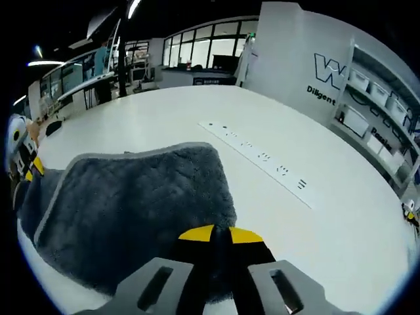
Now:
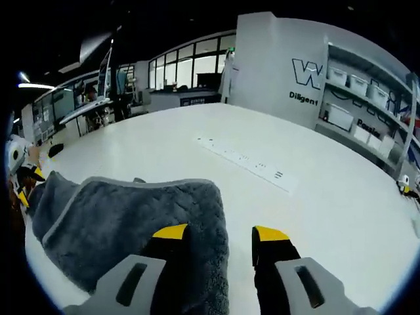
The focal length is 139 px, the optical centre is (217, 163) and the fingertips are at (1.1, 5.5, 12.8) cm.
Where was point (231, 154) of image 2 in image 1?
[247, 149]
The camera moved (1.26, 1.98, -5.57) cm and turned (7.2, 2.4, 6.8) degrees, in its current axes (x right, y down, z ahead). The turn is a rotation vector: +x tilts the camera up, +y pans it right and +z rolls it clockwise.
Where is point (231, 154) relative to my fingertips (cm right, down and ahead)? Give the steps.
In image 1: (247, 149)
Lens distortion: small
Corrected for the turn = (247, 149) rotated by (-7.2, -2.4, -6.8) degrees = (240, 163)
Shift in x = 240 - 231 = 9 px, too small to triangulate
Estimated depth: about 31.9 cm
Right of the camera = (x - centre x) * depth / focal length = (231 - 217) * 31.9 / 139 = 3.2 cm
Down from the camera = (y - centre y) * depth / focal length = (154 - 163) * 31.9 / 139 = -2.1 cm
Offset = (right, down, depth) - fingertips = (3.2, -2.1, 31.9) - (1.1, 5.5, 12.8) = (2.1, -7.6, 19.1) cm
Between the fingers? no
